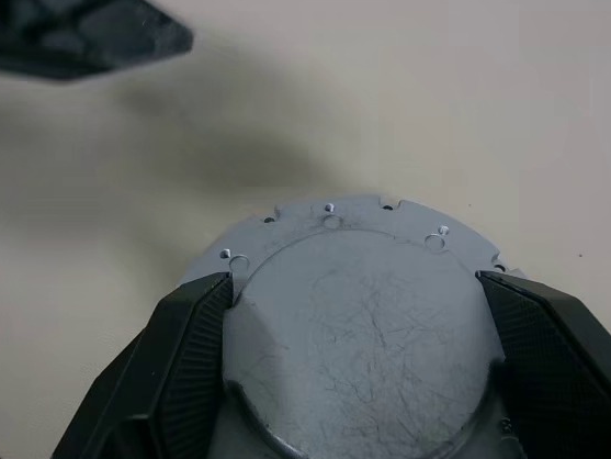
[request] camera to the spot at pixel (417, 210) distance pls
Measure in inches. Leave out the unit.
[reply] 4.5
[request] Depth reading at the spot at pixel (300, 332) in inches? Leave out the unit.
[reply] 3.4
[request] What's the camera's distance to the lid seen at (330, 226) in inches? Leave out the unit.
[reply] 4.4
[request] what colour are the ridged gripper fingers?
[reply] black
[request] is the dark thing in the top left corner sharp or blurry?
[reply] blurry, out of focus
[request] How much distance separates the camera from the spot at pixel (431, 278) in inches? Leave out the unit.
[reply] 3.8
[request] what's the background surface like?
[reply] It's a plain, pale beige or off-white surface with a soft shadow on it.
